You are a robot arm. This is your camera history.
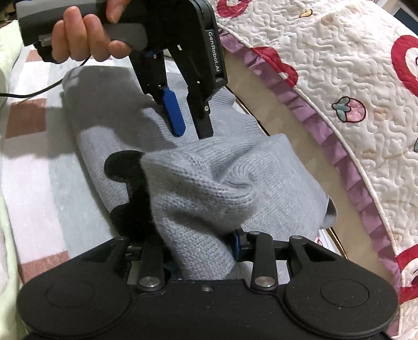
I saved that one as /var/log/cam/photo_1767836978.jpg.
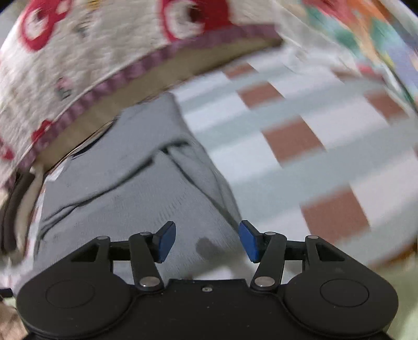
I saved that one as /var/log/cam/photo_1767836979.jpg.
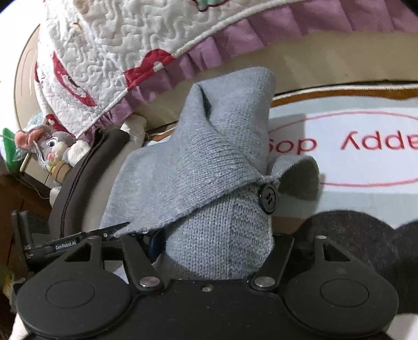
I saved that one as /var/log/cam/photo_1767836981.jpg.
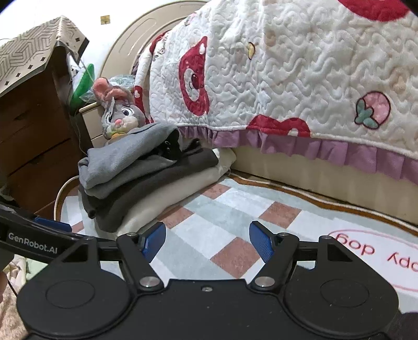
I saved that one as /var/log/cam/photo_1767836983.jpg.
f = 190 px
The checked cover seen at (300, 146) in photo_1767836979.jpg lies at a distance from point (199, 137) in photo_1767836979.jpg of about 16.6 cm.
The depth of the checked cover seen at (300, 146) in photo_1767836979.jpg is 22.8 cm.
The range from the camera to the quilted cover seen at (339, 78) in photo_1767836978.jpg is 31.0 cm.
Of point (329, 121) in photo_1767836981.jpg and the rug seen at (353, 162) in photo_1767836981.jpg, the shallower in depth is the rug seen at (353, 162) in photo_1767836981.jpg.
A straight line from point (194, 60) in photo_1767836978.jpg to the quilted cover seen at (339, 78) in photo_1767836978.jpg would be 37.7 cm long.
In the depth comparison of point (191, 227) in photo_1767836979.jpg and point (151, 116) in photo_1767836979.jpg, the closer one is point (191, 227) in photo_1767836979.jpg.
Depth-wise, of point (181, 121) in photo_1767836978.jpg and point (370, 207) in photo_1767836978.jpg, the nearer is point (181, 121) in photo_1767836978.jpg.
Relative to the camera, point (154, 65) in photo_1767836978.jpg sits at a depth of 17.3 cm.
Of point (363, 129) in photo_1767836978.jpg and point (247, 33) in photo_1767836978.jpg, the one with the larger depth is point (247, 33) in photo_1767836978.jpg.
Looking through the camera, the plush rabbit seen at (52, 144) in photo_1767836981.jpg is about 64.8 cm away.
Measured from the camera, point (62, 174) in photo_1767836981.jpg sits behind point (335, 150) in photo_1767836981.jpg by 45.0 cm.
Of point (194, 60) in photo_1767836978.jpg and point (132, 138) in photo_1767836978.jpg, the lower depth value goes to point (194, 60) in photo_1767836978.jpg.
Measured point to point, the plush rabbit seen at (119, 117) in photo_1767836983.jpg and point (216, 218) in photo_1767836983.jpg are 61.9 cm apart.
